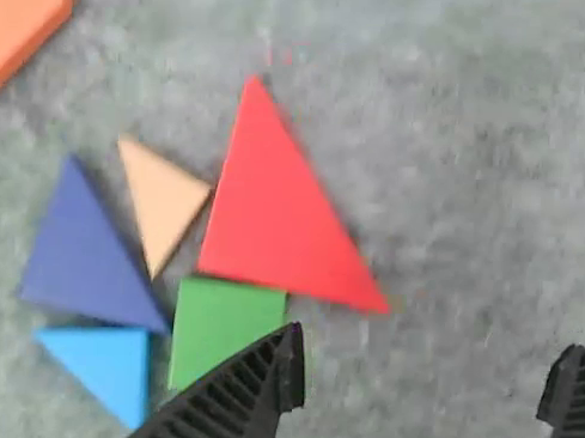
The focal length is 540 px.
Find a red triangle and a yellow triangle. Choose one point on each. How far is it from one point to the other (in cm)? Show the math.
Red triangle: at (275, 235), depth: about 18.5 cm
Yellow triangle: at (169, 196), depth: about 17.7 cm
Offset across the image: about 3.6 cm
Depth offset = 18.5 - 17.7 = 0.8 cm
Distance = sqrt(offset across the image^2 + depth offset^2) = sqrt(3.6^2 + 0.8^2) = 3.7 cm
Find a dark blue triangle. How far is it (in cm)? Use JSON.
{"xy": [81, 271], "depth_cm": 17.1}
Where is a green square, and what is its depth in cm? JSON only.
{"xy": [223, 316], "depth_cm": 17.8}
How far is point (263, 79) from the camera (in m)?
0.193
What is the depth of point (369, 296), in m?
0.192
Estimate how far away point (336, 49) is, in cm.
20.0
